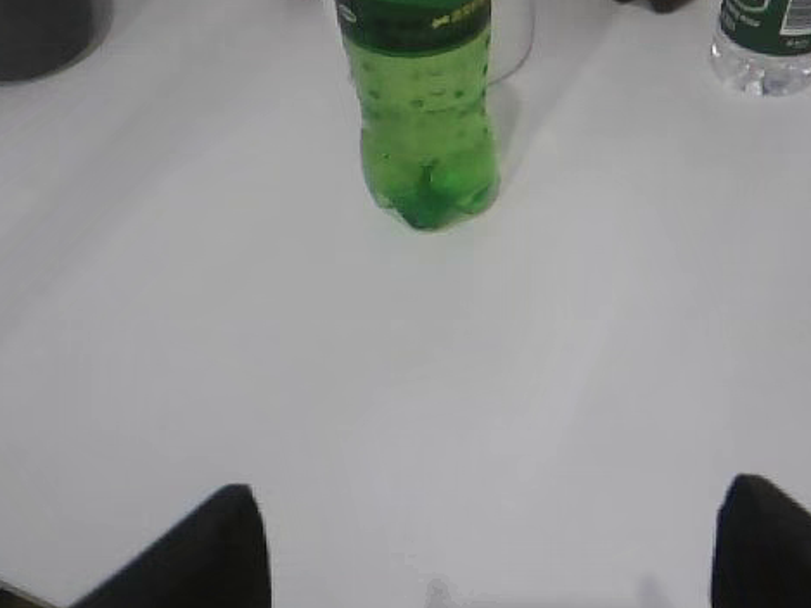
in-plane offset from the tool axis to the small white bottle at pixel (772, 30): Right 13.8 cm, then up 5.3 cm.
gripper-frame in-plane end effector move to the sprite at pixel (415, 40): Left 2.4 cm, then up 5.5 cm.
tool tip to the small white bottle at pixel (772, 30) along axis: 33.7 cm.
